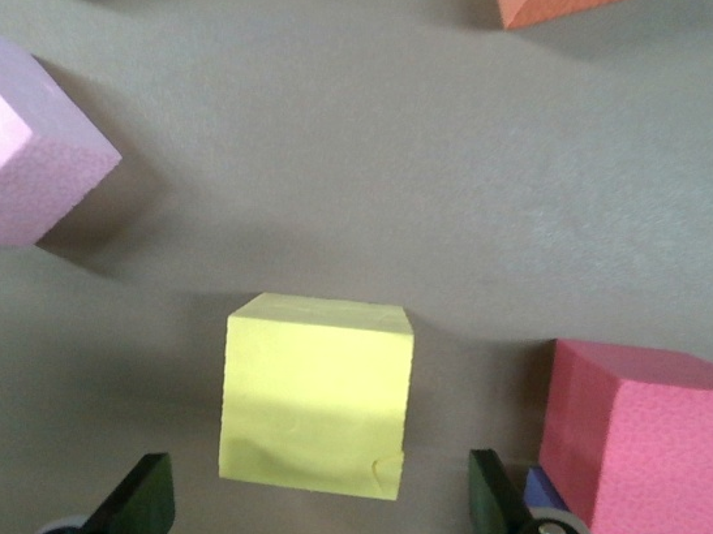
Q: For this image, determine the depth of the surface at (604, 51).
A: 0.217 m
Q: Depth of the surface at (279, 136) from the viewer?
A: 0.225 m
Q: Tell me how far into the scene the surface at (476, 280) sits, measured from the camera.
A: 0.226 m
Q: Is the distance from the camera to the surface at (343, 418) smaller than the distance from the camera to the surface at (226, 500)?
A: yep
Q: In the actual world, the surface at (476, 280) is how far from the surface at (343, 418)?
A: 0.091 m
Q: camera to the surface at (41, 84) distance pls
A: 0.206 m
